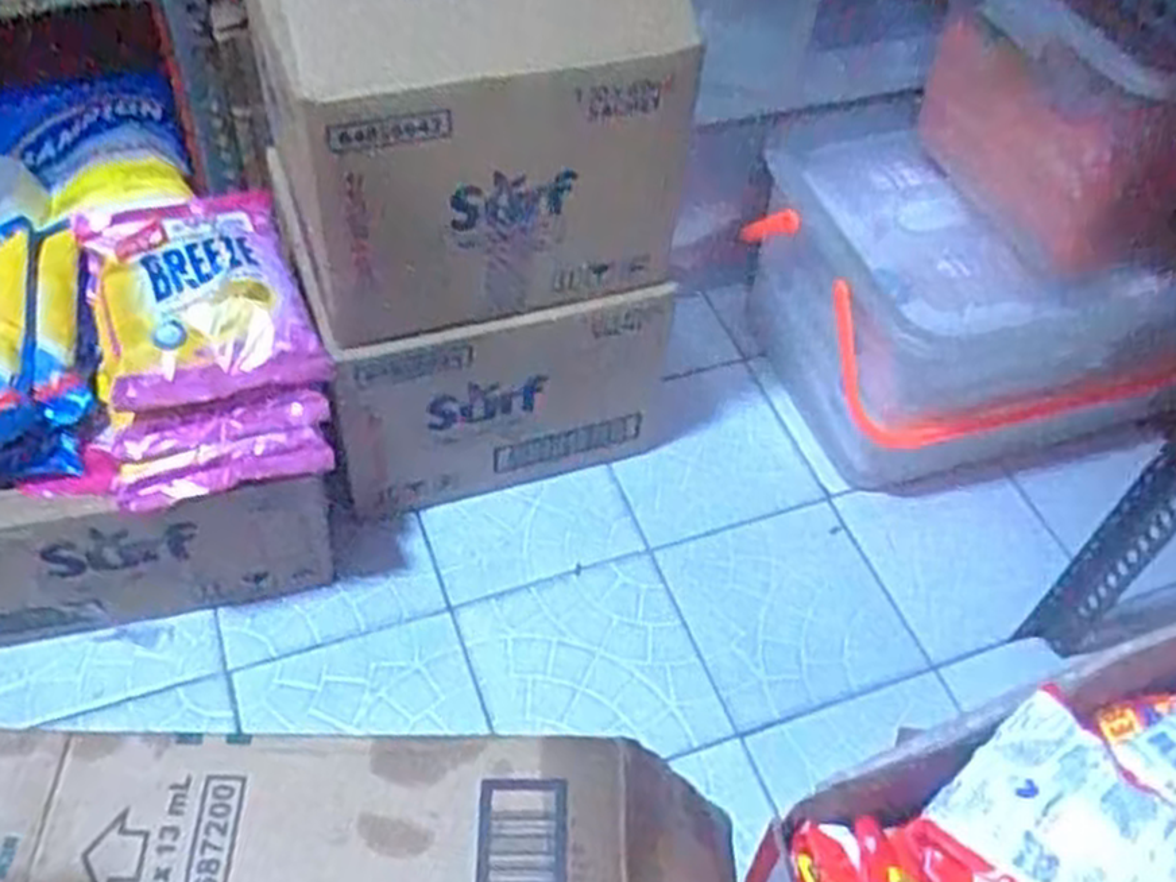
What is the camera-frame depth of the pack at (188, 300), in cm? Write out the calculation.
Opposite edges: (97, 391), (326, 352)
Real span across the line of sight ≈ 18.6 cm
Apparent span = √((326 − 97)² + (391 − 352)²) = 232 px
Focal length ≈ 1070 px
Distance from the camera = focal length × real span / apparent span = 1070 × 18.6 / 232 = 85.8 cm
